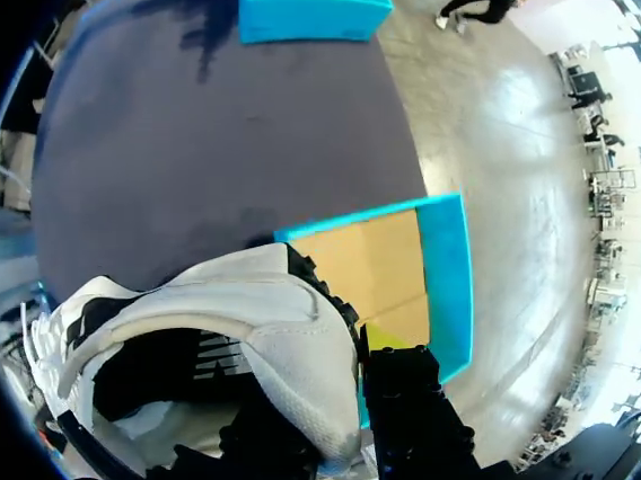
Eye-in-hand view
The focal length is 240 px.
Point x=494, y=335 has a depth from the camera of 1779 millimeters.
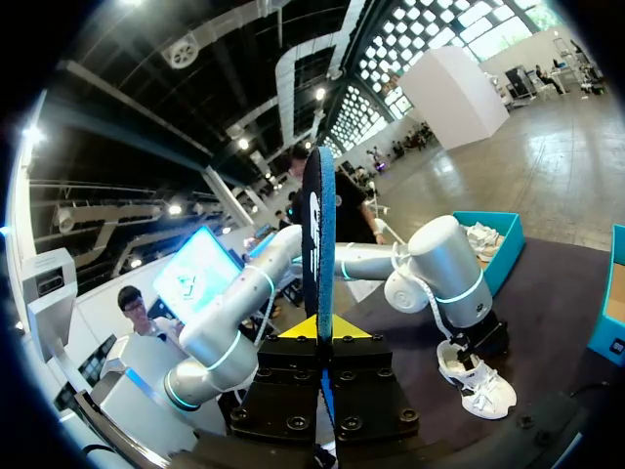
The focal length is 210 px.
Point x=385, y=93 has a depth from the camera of 5864 millimeters.
